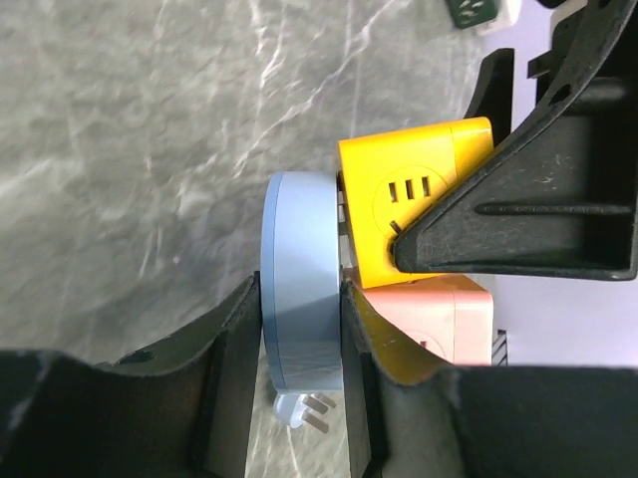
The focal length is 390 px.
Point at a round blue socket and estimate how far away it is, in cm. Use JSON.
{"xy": [300, 228], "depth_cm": 13.9}
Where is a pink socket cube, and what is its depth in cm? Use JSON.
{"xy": [444, 313], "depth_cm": 15.5}
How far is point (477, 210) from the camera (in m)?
0.140
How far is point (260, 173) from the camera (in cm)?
27.2
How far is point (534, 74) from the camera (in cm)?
19.5
